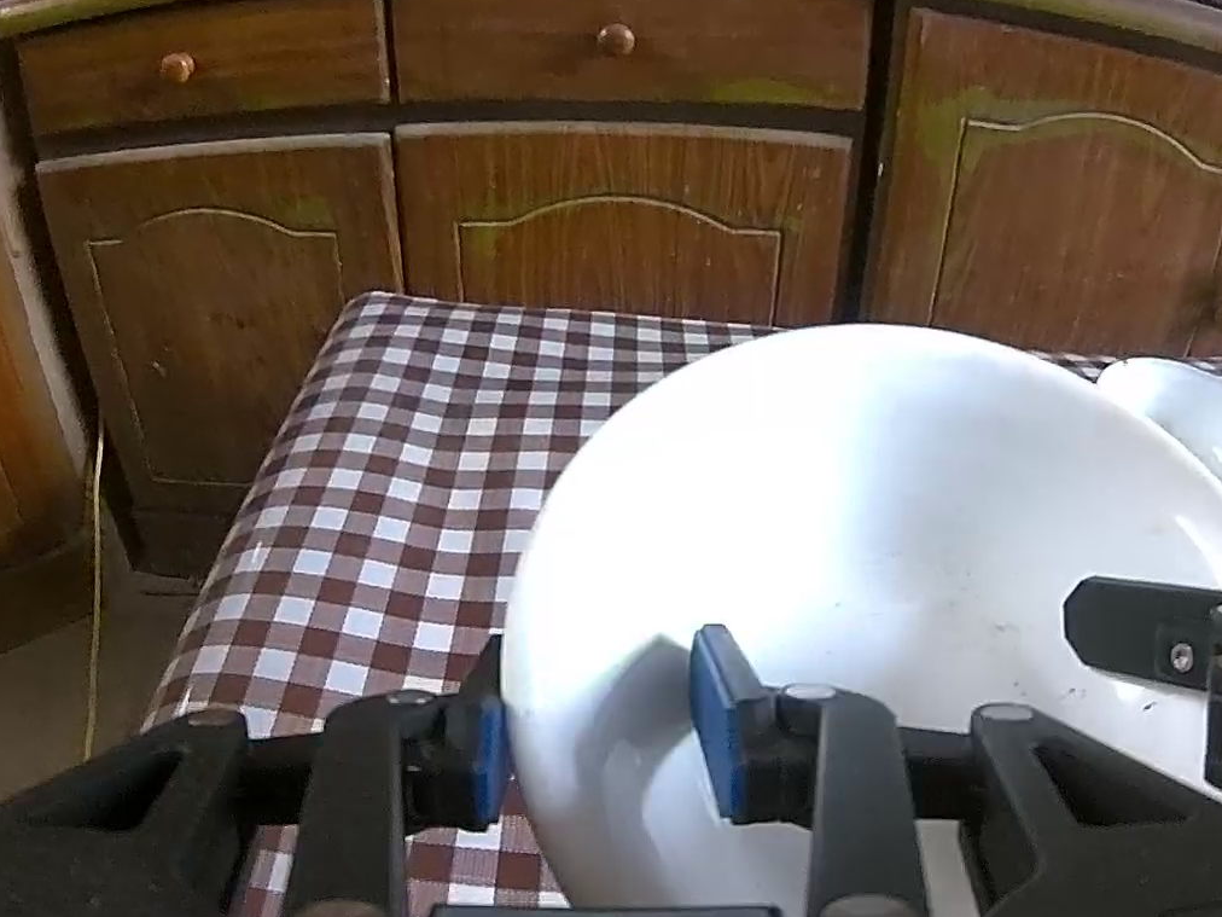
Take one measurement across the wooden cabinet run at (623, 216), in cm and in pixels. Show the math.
True size: about 36.2 cm
Edge pixels: (400, 201), (846, 232)
Size in pixels = sqrt((846 - 400)^2 + (232 - 201)^2) = 447 px
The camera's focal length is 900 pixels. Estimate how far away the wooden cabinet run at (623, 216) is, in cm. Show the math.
Distance from the camera = focal length * true size / size in pixels = 900 * 36.2 / 447 = 72.9 cm
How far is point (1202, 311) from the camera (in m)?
0.679
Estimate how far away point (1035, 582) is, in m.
0.174
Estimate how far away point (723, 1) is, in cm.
59.6
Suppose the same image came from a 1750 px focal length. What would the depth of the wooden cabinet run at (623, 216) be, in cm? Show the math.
Distance from the camera = focal length * true size / size in pixels = 1750 * 36.2 / 447 = 141.7 cm
